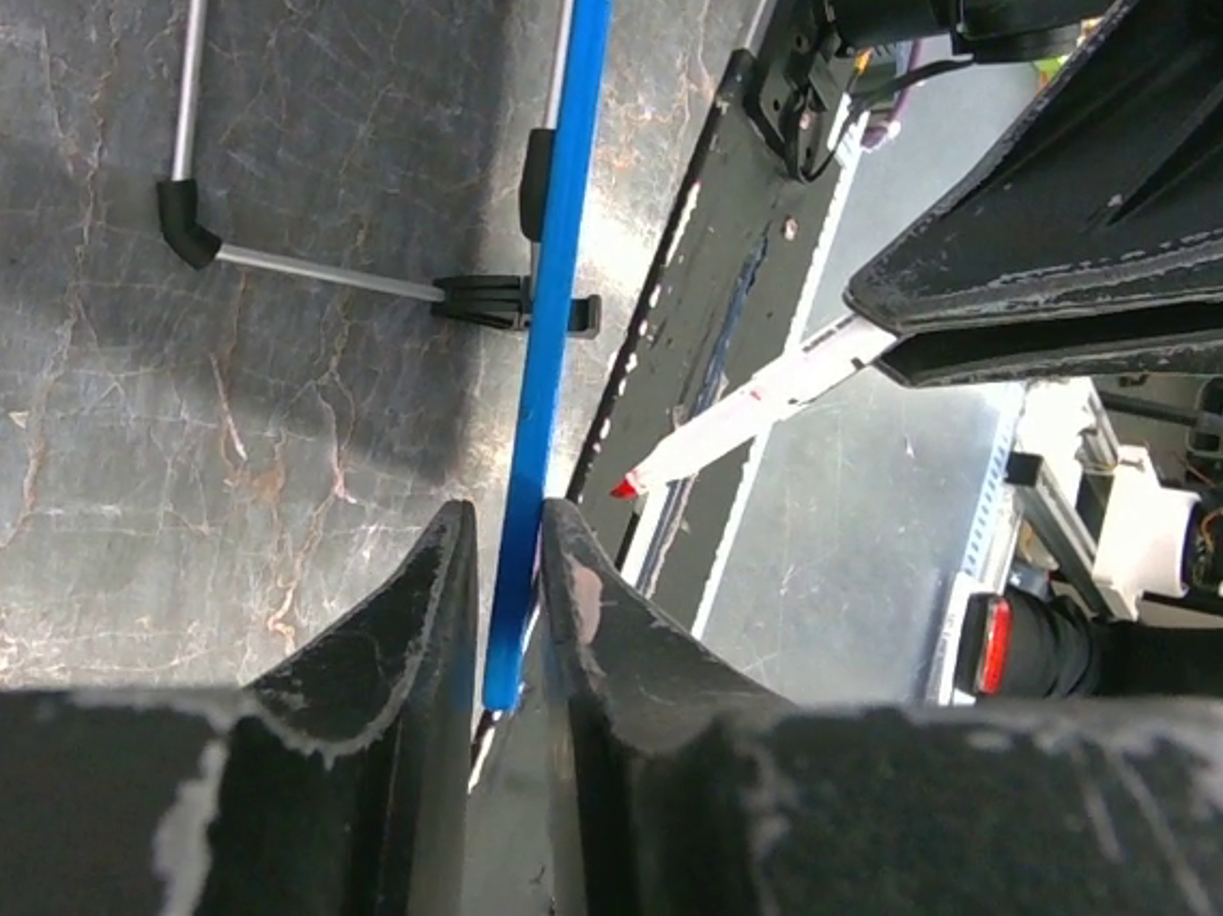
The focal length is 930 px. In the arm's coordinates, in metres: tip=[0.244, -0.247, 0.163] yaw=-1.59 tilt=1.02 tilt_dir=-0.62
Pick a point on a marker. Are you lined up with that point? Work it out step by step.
Marker: at (847, 345)
Going straight down, the gripper lands at: (137, 430)
Error right in the picture ≈ 0.054 m
Error up in the picture ≈ 0.027 m
Picture right, in the arm's axes = (cos(yaw), sin(yaw)) = (cos(-1.59), sin(-1.59)) = (-0.019, -1.000)
Picture up, in the arm's axes = (-sin(yaw), cos(yaw)) = (1.000, -0.019)
Move = error right × picture right + error up × picture up = 0.054 × (-0.019, -1.000) + 0.027 × (1.000, -0.019) = (0.026, -0.055) m
New position = tip + move = (0.244, -0.247) + (0.026, -0.055) = (0.270, -0.302) m
Distance to move = √(0.026² + (-0.055)²) = 0.061 m
Lined up (within 0.02 m)? 0.061 ≥ 0.02, so no
